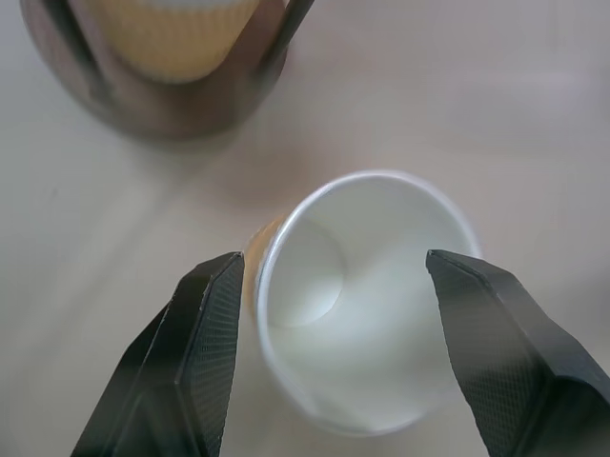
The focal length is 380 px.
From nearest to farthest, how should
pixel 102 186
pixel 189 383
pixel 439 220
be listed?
pixel 189 383 → pixel 439 220 → pixel 102 186

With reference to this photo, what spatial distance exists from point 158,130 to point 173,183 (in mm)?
24

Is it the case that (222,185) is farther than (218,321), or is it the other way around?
(222,185)

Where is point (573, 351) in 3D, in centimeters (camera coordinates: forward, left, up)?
(6.1, -4.5, -2.0)

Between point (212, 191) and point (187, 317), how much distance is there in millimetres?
113

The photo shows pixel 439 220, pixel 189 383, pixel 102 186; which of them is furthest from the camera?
pixel 102 186

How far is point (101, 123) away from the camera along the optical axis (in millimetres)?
158

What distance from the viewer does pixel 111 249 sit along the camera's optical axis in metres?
0.16

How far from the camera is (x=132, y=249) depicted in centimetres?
16.2

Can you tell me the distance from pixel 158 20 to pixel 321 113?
9.2 cm

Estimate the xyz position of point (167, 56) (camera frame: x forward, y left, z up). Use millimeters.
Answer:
(143, 51, 66)

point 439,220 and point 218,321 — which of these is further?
point 439,220

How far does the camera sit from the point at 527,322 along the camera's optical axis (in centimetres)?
6.5

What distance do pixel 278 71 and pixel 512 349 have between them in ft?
0.53

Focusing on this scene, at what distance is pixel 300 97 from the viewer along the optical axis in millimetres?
188

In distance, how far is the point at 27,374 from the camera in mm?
147

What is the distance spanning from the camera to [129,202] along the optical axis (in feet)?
0.53

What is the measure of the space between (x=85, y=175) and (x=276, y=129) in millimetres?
87

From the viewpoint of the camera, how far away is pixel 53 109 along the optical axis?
0.498 feet

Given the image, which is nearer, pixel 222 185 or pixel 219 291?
pixel 219 291

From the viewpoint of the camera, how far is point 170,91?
0.541 feet

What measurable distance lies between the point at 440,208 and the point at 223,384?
8.9 centimetres

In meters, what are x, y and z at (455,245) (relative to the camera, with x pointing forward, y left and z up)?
(0.128, -0.053, -0.006)
